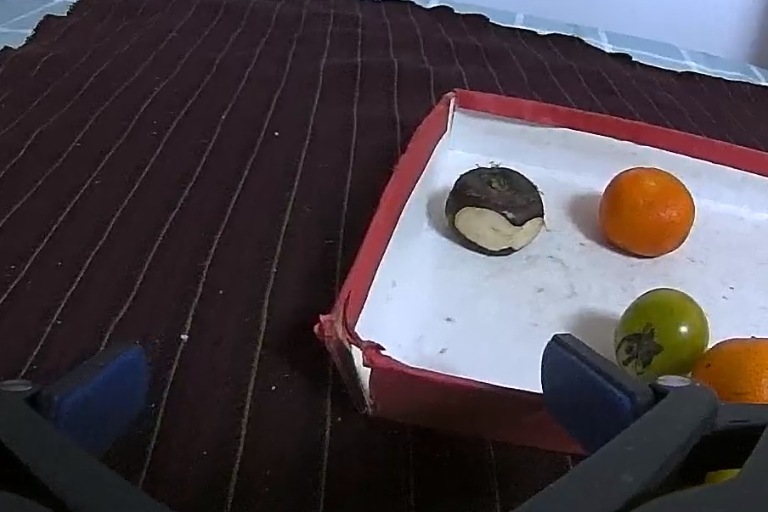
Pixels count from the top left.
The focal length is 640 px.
distance between the dark striped cloth near (80, 171) and the green tomato near (662, 333): 26.3 cm.
the dark chestnut-like fruit near (494, 210) measured width: 4.1 cm.
depth to the dark chestnut-like fruit near (494, 210): 24.9 cm.
the red-walled tray near (411, 162) range from camera: 26.5 cm.
